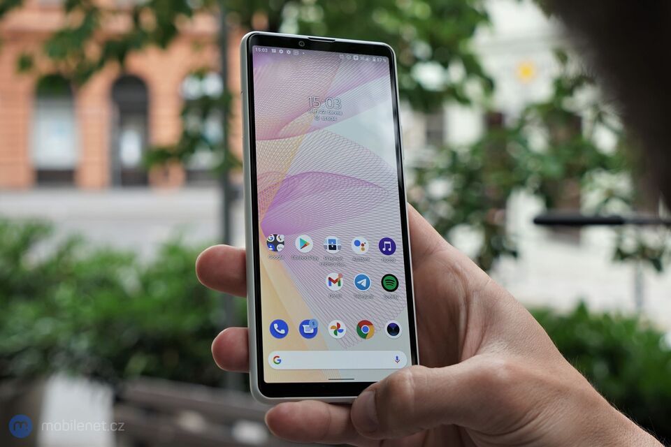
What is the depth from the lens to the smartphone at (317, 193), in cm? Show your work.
Edges: (324, 37), (334, 401)
Actual size across the view: about 14.8 cm
Size in pixels = sqrt((334 - 324)^2 + (401 - 37)^2) = 364 px
Focal length: about 910 px
Distance = focal length * actual size / size in pixels = 910 * 14.8 / 364 = 37.0 cm
